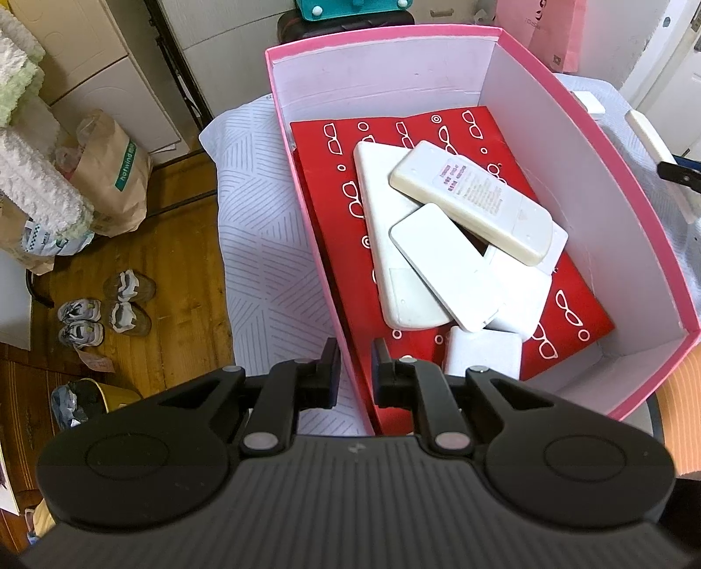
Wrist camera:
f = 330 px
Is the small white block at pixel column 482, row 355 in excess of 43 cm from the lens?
no
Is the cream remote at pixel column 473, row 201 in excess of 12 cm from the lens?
yes
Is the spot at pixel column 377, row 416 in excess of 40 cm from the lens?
no
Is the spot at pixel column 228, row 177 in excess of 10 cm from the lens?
yes
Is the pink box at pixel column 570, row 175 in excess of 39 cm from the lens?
no
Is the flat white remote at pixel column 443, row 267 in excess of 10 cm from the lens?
yes
